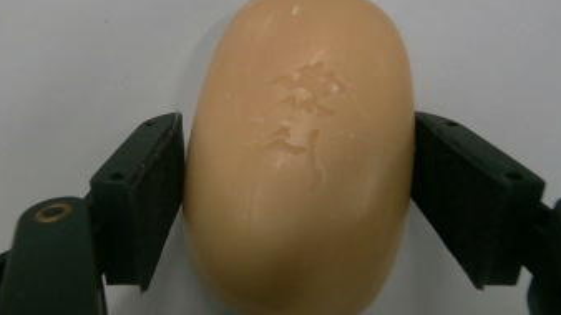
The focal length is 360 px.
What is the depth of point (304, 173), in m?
0.074
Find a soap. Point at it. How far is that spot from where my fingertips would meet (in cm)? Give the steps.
Where the fingertips would meet: at (288, 140), depth ≈ 11.4 cm
Soap: at (299, 158), depth ≈ 7.5 cm
Ahead = object depth - fingertip depth = 7.5 - 11.4 = -3.9 cm
Right of the fingertips ≈ -0.1 cm
Down from the fingertips ≈ 0.1 cm
Total distance = sqrt(ahead^2 + right^2 + down^2) = sqrt((-3.9)^2 + (-0.1)^2 + 0.1^2) = 3.9 cm
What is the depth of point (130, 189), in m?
0.064
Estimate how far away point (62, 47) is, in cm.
12.4
